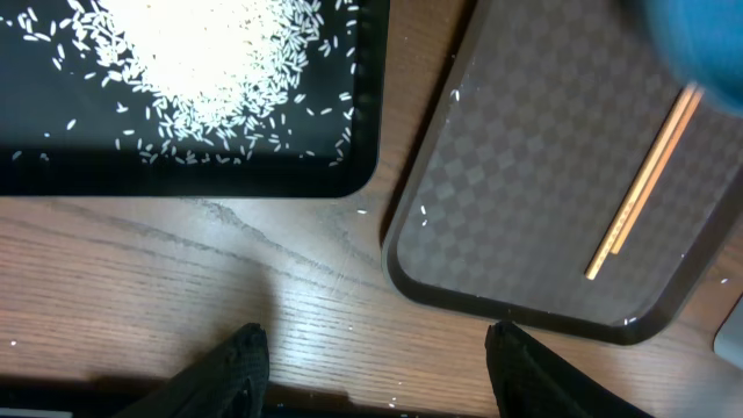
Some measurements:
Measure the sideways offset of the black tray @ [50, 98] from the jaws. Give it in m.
0.177 to the left

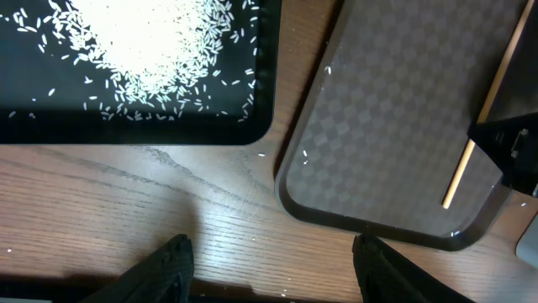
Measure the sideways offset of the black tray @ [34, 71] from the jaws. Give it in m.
0.179 to the left

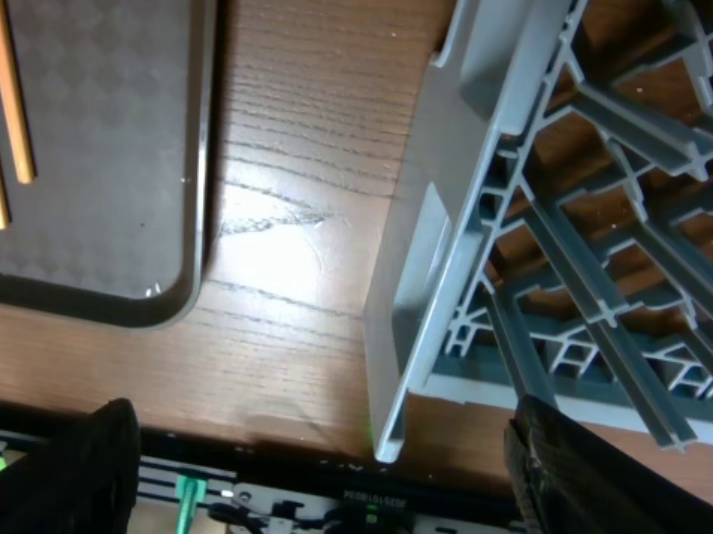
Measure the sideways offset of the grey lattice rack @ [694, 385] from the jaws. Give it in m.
0.209 to the right

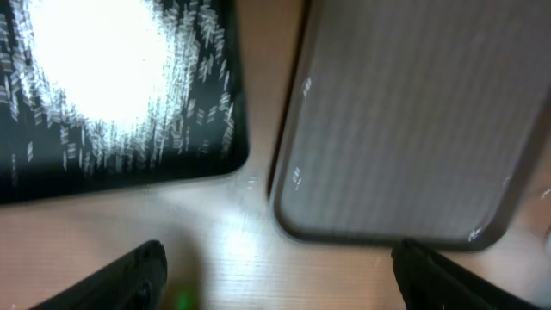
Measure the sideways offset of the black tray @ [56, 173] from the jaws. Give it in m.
0.180 to the left

